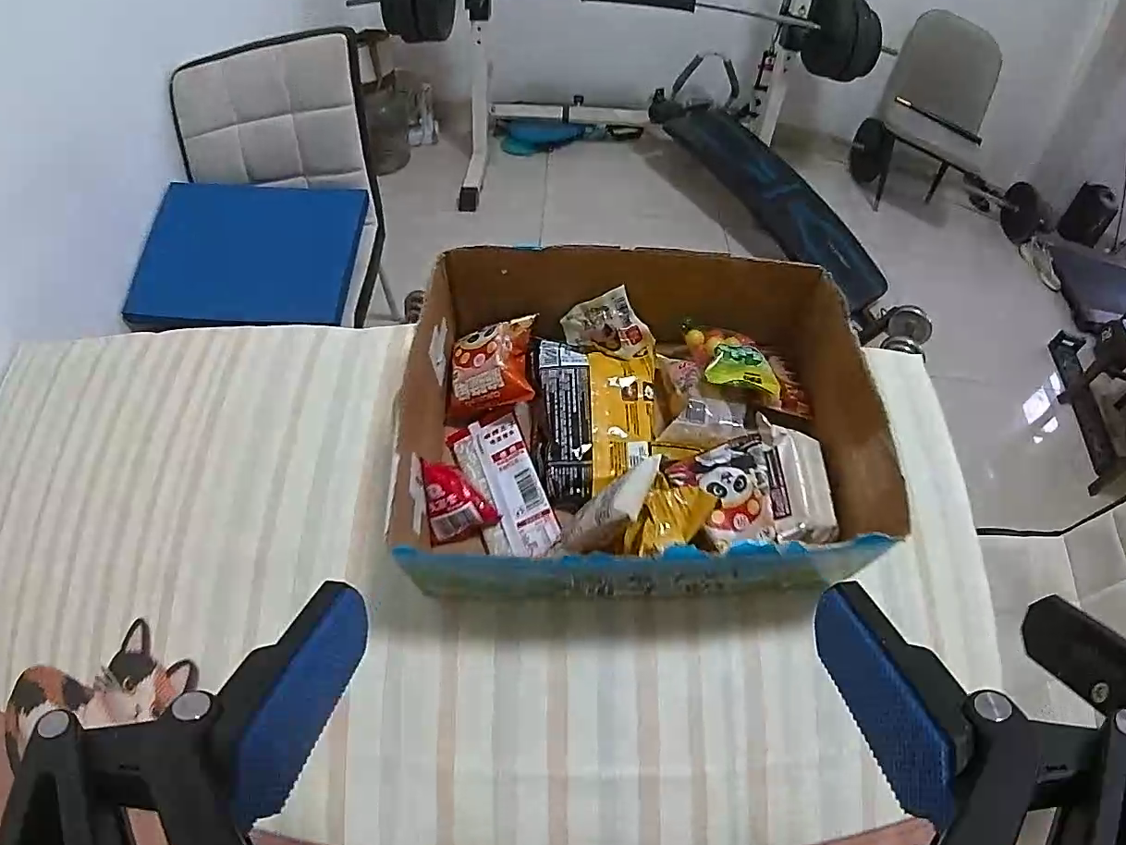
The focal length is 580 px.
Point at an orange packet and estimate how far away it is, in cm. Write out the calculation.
Location: (488, 368)
Opposite edges: (489, 325), (490, 416)
Apparent size = sqrt((490 - 489)^2 + (416 - 325)^2) = 91 px
Real size ≈ 6.7 cm
Distance from the camera = focal length * real size / apparent size = 580 * 6.7 / 91 = 42.7 cm
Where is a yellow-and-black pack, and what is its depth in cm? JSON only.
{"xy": [618, 410], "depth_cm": 40.4}
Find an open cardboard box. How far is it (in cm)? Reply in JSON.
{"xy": [872, 405], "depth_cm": 35.1}
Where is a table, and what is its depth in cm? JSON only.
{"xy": [169, 479], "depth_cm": 38.1}
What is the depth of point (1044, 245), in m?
1.856
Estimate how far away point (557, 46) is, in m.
1.740
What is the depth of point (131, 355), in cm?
44.1
